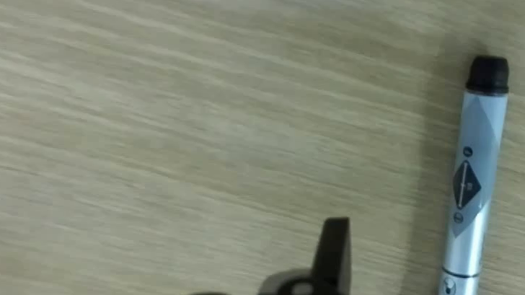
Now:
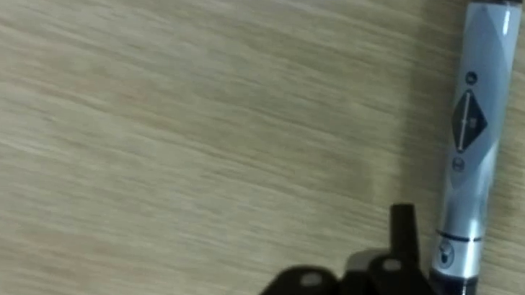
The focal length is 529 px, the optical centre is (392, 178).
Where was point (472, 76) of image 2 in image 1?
[468, 150]
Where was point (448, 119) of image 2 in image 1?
[450, 181]
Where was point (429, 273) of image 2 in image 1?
out of view
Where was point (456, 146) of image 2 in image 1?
[457, 203]
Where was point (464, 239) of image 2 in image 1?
[464, 276]
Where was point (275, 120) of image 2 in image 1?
[310, 182]
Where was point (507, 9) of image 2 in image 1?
[495, 99]
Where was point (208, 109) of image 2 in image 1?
[256, 174]
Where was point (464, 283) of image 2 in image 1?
out of view
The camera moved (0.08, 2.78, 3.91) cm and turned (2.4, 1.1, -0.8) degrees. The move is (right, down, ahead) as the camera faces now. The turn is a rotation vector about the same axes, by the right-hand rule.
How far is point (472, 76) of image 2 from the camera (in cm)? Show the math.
Match in image 1: (468, 150)
Lens distortion: small
Without the rotation = (468, 150) rotated by (-2.4, -1.1, 0.8) degrees = (458, 173)
Parallax in y = 173 - 76 = 97 px
Pixels from centre = 173 - 178 = -5 px
Depth = (focal length * move down - pixels from centre * move ahead) / parallax = (529 * 2.78 - (-5) * 3.91) / 97 = (1470.62 - (-19.55)) / 97 = 1490.17 / 97 = 15.4 cm
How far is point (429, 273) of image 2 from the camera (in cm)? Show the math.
Match in image 1: out of view, so can't triangulate
Depth ≈ 18.3 cm
